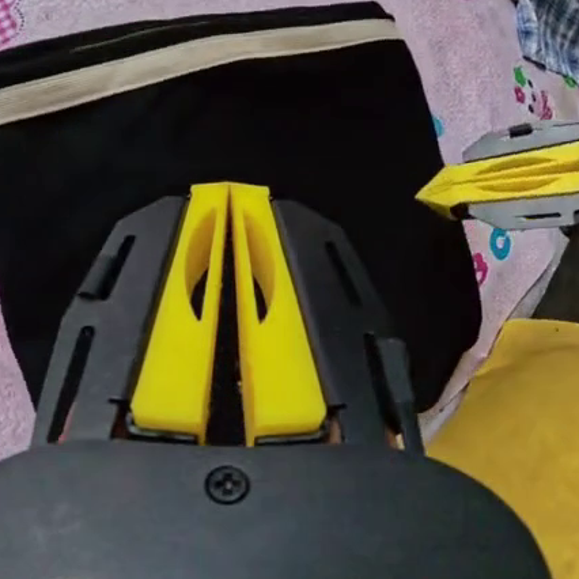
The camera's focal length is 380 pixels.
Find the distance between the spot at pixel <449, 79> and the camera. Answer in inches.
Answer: Roughly 16.2 in from the viewpoint.
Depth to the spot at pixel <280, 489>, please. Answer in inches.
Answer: Its depth is about 2.2 in.
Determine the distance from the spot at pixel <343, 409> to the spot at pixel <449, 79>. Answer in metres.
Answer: 0.476 m or so.
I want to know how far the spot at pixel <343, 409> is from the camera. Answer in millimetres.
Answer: Around 74 mm.
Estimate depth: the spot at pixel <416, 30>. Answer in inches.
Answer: It's 15.1 in away.
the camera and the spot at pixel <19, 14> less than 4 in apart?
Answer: No
